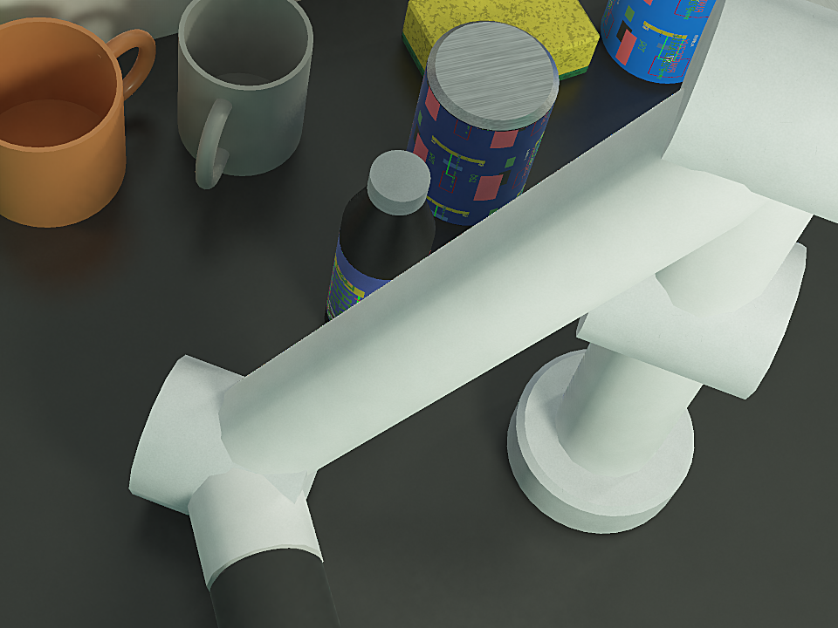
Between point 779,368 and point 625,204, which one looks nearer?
point 625,204

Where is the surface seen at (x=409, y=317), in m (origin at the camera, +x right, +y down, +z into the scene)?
(-0.004, 0.002, 0.712)

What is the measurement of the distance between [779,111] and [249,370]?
1.321ft

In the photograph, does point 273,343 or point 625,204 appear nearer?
point 625,204

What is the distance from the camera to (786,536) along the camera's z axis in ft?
2.962

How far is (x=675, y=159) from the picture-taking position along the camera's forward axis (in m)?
0.619

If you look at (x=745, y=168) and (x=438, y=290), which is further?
(x=438, y=290)

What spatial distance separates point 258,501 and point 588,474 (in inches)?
7.41

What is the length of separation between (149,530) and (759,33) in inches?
17.07

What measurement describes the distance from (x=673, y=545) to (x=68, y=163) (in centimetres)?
39.1

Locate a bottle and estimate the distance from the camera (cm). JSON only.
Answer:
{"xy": [381, 230], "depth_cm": 81.0}

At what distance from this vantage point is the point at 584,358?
82.3 centimetres

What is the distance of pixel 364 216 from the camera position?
2.664 feet

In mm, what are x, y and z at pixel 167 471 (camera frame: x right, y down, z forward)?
(-124, 77, 795)

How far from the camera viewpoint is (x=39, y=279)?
91.4 centimetres

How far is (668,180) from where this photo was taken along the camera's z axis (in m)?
0.629

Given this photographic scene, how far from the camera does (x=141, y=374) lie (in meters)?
0.895

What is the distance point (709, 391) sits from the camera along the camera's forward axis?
0.939 m
